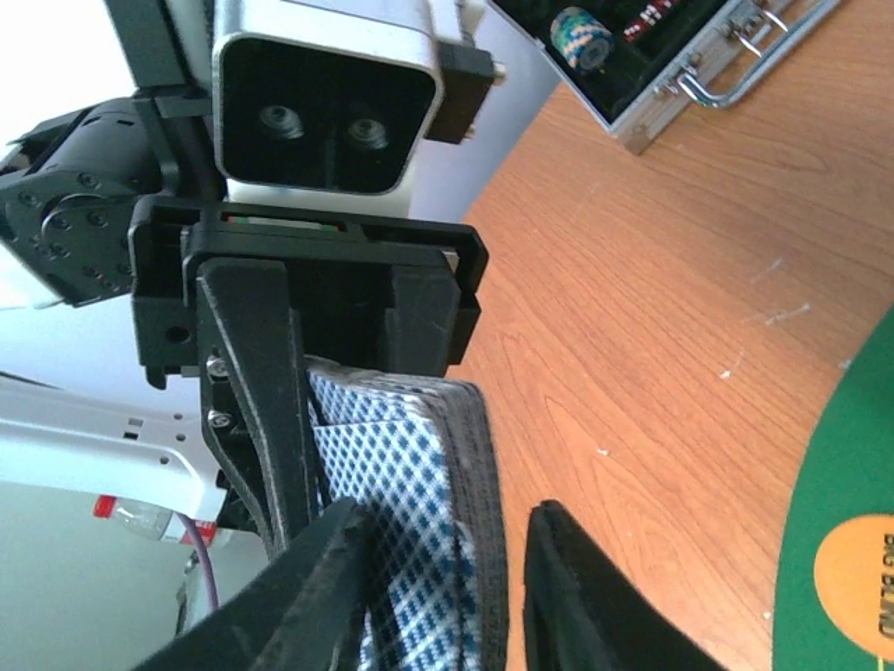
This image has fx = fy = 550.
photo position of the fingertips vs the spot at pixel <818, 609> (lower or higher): higher
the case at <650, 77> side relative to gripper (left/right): right
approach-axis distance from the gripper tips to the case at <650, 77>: 341 millimetres
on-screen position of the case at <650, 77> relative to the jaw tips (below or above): above
